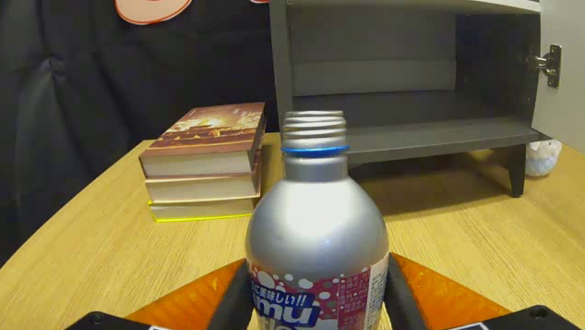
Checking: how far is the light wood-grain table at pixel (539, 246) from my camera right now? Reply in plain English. Seen from the camera, the light wood-grain table at pixel (539, 246) lies at a depth of 27.8 centimetres.
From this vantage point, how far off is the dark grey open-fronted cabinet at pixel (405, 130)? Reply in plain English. From the viewpoint of this photo, the dark grey open-fronted cabinet at pixel (405, 130) is 36.6 centimetres away.
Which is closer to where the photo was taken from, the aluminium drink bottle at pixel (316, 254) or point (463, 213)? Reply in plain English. Of point (463, 213) and the aluminium drink bottle at pixel (316, 254), the one nearer the lens is the aluminium drink bottle at pixel (316, 254).
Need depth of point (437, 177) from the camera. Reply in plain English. Seen from the camera, point (437, 177) lies at a depth of 48.0 centimetres.
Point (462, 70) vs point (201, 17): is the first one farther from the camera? No.
